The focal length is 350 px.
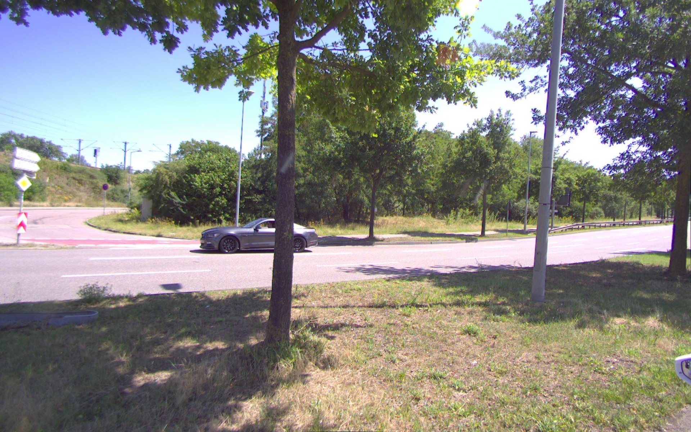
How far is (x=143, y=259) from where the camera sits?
1040cm

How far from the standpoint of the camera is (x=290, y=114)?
332cm

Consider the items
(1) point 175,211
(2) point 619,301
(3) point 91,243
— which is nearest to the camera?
(2) point 619,301

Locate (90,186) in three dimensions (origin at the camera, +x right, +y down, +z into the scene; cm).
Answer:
(-3866, -467, 5312)

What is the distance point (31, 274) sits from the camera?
7.61m

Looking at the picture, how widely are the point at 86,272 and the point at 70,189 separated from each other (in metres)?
52.8

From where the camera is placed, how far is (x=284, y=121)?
3.31m

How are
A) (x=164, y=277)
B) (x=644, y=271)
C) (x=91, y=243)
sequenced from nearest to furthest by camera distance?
(x=164, y=277) → (x=644, y=271) → (x=91, y=243)

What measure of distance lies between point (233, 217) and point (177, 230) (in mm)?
5309

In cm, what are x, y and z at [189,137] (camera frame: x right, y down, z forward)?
(-2065, -1016, 4605)

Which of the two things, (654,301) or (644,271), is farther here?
(644,271)

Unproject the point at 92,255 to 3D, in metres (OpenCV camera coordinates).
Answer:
(-7.95, 1.10, 11.01)

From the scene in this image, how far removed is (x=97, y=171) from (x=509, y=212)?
206 ft

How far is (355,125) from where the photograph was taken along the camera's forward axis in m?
4.46

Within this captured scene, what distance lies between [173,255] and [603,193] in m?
54.3

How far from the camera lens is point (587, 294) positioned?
6.73m

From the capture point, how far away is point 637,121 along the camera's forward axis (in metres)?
9.40

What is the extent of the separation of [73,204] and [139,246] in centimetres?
3896

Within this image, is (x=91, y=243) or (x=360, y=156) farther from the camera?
(x=360, y=156)

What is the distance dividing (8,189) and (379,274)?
45.9 m

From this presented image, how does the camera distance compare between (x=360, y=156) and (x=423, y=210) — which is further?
(x=423, y=210)

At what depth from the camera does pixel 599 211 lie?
64.1 m

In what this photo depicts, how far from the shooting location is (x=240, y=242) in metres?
13.6
